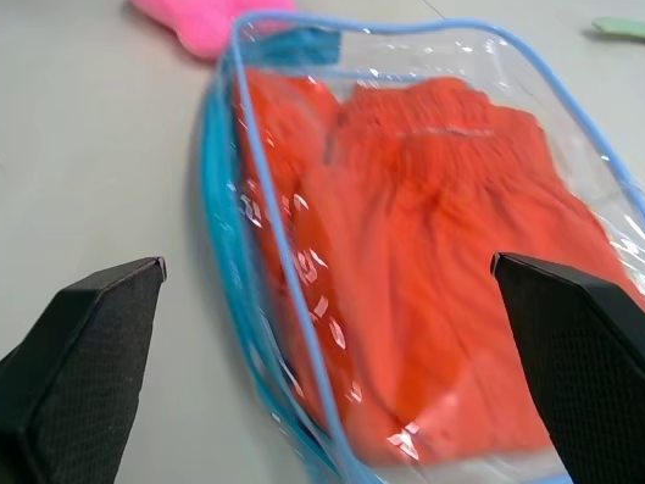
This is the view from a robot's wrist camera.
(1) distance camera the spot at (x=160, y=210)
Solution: 8.6 inches.
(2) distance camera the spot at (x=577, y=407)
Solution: 2.9 inches.
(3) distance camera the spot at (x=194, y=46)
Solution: 10.8 inches.
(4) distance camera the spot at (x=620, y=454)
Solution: 2.6 inches.
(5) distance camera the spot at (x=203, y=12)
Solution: 10.8 inches.
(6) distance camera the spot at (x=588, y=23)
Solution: 17.7 inches.
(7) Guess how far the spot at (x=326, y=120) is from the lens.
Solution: 10.0 inches.
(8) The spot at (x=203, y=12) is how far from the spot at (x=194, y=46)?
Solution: 0.8 inches.
